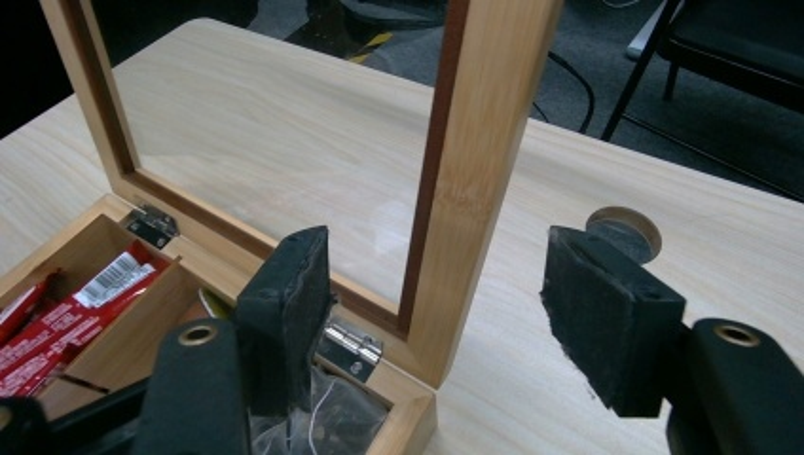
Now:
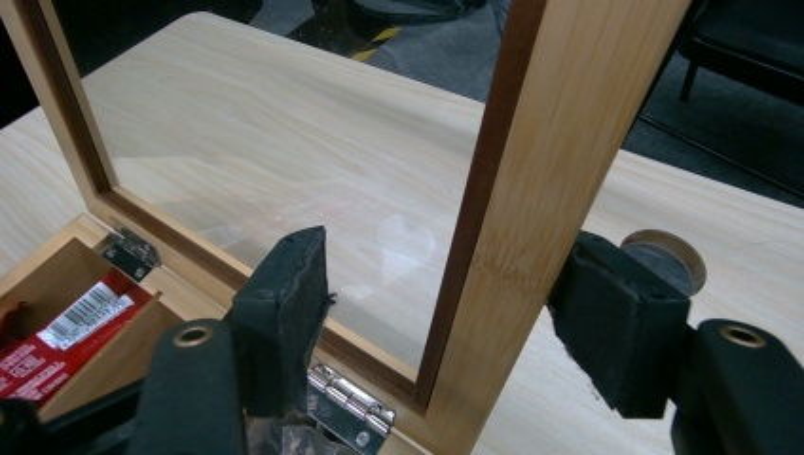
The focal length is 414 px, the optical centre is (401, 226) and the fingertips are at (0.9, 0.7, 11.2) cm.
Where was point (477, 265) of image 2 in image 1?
[438, 197]
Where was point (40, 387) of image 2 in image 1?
[80, 337]
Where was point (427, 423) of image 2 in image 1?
[409, 347]
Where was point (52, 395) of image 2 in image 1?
[88, 344]
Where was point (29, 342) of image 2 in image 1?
[66, 301]
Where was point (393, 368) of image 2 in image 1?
[380, 305]
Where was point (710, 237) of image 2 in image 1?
[665, 212]
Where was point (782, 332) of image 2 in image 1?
[725, 291]
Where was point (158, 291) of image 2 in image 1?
[178, 255]
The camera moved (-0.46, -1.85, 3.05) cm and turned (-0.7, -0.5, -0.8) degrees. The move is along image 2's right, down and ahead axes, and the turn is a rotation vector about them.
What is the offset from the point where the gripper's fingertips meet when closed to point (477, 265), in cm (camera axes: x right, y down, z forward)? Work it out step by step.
Same point in image 1: (438, 197)
Lens distortion: small
Without the rotation = (438, 197) rotated by (0.7, 0.5, 0.8) degrees = (442, 192)
Shift in y = 192 − 265 = -73 px
Pixels from centre = 192 − 226 = -34 px
Depth = (focal length × move down − pixels from centre × move ahead) ÷ shift = (414 × (-1.85) − (-34) × 3.05) ÷ (-73) = (-765.9 − (-103.7)) ÷ (-73) = -662.2 ÷ (-73) = 9.1 cm
Right of the camera = (x − centre x) × depth ÷ focal length = (477 − 401) × 9.1 ÷ 414 = 1.7 cm
Down from the camera = (y − centre y) × depth ÷ focal length = (265 − 226) × 9.1 ÷ 414 = 0.9 cm
Offset = (right, down, depth) − fingertips = (1.7, 0.9, 9.1) − (0.9, 0.7, 11.2) = (0.8, 0.2, -2.1) cm
Is that point where the fingertips would close? yes
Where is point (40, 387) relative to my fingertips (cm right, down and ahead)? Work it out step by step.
Same point in image 1: (80, 337)
Lens distortion: small
Without the rotation = (80, 337) rotated by (0.7, 0.5, 0.8) degrees = (85, 326)
Shift in y = 326 − 387 = -61 px
Pixels from centre = 326 − 226 = 100 px
Depth = (focal length × move down − pixels from centre × move ahead) ÷ shift = (414 × (-1.85) − 100 × 3.05) ÷ (-61) = (-765.9 − 305) ÷ (-61) = -1070.9 ÷ (-61) = 17.6 cm
Right of the camera ≈ -15.5 cm
Down from the camera ≈ 6.9 cm
Offset = (right, down, depth) − fingertips = (-15.5, 6.9, 17.6) − (0.9, 0.7, 11.2) = (-16.4, 6.2, 6.4) cm
Is that point where the fingertips would close? no
